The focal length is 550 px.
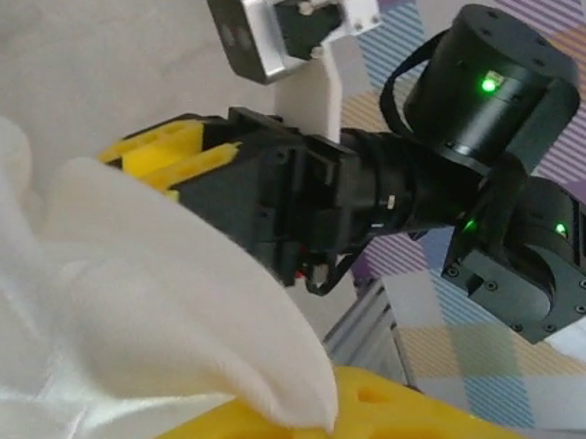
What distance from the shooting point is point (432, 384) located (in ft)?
2.680

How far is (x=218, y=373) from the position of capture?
0.083 m

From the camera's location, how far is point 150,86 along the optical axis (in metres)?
0.484

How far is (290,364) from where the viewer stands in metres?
0.081

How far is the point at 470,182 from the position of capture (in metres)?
0.285

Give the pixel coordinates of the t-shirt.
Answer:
(99,273)

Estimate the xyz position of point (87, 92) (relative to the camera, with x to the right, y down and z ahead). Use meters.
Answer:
(-0.160, -0.100, 0.431)

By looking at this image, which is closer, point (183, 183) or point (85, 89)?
point (183, 183)

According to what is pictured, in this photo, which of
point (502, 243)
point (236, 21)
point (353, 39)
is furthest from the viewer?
point (353, 39)

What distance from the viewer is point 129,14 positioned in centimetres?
47.7

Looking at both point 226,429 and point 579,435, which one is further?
point 579,435

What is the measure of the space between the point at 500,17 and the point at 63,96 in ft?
1.034

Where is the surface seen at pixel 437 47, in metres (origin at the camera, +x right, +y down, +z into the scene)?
(0.069, -0.083, 0.254)

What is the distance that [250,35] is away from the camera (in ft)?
0.725

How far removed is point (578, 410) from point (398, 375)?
245 millimetres

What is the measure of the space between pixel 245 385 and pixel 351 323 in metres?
0.635

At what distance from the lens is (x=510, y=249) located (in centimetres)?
26.5

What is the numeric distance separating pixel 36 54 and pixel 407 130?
0.285m
